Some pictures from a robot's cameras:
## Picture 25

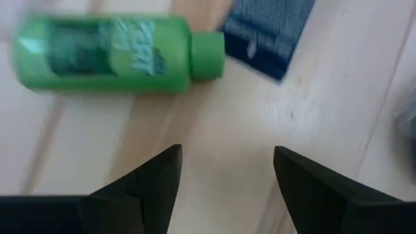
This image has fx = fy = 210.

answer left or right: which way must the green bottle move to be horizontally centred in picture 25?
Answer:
right
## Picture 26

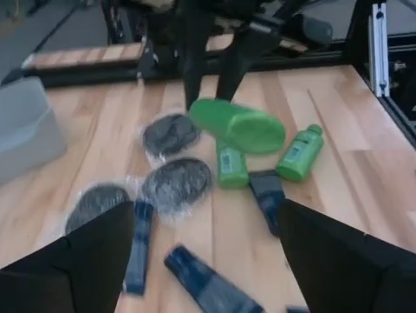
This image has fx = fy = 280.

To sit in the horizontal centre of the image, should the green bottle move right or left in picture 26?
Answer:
left
